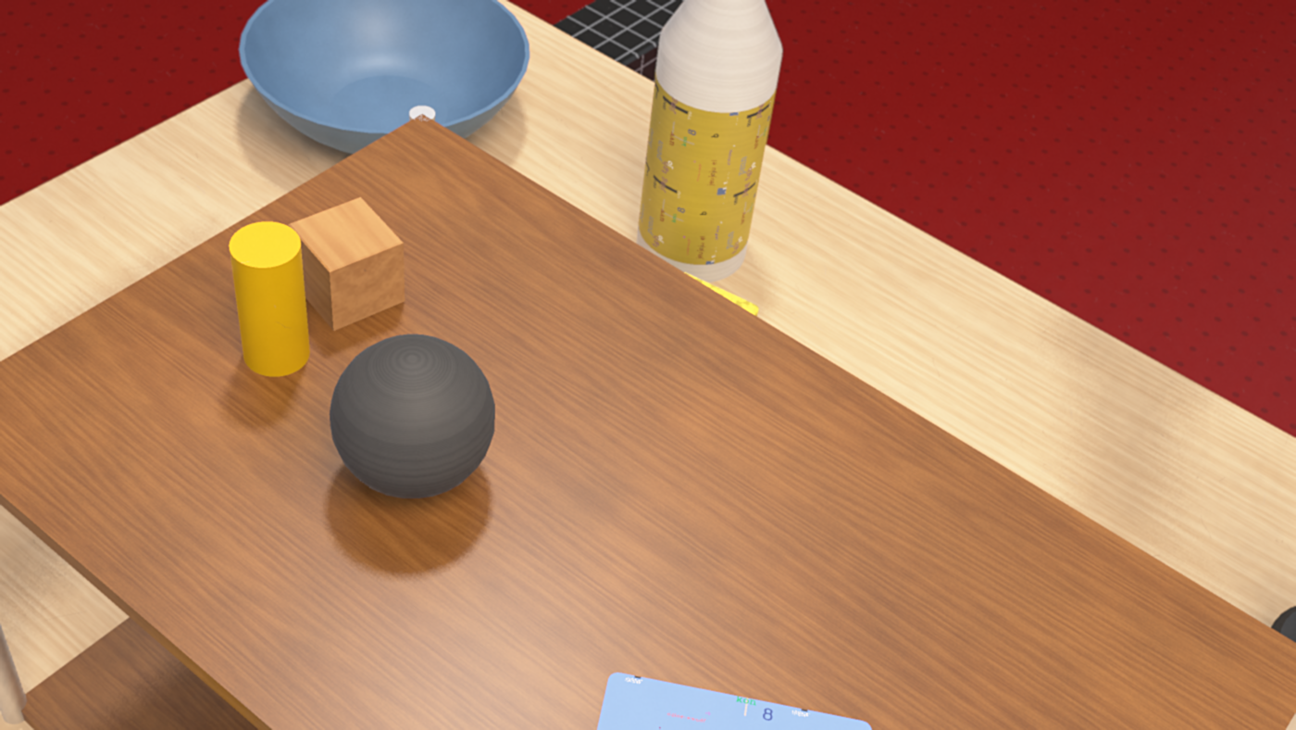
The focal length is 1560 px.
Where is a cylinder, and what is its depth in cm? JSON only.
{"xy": [270, 297], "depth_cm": 55.6}
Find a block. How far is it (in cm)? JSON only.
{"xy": [350, 263], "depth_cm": 58.6}
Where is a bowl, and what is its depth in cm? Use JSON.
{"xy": [383, 64], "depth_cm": 105.2}
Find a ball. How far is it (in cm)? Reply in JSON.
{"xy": [412, 416], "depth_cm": 51.0}
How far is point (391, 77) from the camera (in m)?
1.05
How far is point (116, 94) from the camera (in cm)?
238.7
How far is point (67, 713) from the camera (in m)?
0.69
